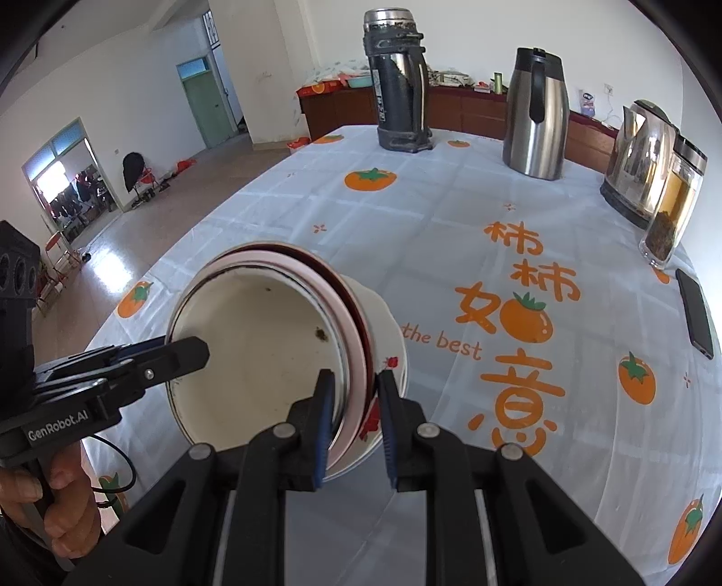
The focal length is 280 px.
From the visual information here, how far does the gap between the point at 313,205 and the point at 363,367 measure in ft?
1.171

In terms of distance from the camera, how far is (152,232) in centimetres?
251.1

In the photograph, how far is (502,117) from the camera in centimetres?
143.8

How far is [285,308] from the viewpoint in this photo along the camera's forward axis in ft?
0.502

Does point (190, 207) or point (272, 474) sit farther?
point (190, 207)

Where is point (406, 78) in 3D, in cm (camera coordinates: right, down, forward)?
(10.2, -43.9, 38.3)

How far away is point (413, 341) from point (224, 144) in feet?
19.895

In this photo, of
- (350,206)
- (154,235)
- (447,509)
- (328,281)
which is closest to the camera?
(447,509)

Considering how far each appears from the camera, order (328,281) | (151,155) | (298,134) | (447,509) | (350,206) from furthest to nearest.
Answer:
1. (151,155)
2. (298,134)
3. (350,206)
4. (328,281)
5. (447,509)

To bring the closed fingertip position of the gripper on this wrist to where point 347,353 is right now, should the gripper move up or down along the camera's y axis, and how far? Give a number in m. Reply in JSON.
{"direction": "up", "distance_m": 0.019}

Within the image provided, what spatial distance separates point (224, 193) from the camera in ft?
8.556

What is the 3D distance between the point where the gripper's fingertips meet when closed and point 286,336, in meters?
0.055

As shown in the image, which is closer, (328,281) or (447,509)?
(447,509)

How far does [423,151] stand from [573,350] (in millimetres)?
486

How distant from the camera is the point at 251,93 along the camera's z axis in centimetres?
273.6

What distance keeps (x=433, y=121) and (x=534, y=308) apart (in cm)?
219.8

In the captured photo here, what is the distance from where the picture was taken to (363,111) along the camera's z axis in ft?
6.470

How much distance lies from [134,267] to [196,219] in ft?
2.680

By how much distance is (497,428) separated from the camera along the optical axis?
0.564ft

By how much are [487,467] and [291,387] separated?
118 mm

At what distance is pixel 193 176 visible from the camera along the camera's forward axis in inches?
138.27

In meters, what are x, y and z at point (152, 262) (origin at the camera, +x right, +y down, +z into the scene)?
(-1.858, -0.431, 2.047)

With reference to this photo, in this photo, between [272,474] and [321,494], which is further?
[321,494]

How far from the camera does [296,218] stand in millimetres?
390

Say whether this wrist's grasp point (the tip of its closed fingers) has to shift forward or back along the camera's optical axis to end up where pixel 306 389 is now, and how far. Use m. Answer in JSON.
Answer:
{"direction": "forward", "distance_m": 0.023}

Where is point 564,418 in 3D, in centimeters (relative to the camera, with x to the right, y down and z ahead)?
(17.0, 8.9, 16.0)

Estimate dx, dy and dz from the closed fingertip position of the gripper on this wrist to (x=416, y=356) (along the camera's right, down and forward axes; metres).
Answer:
(0.051, 0.003, 0.094)
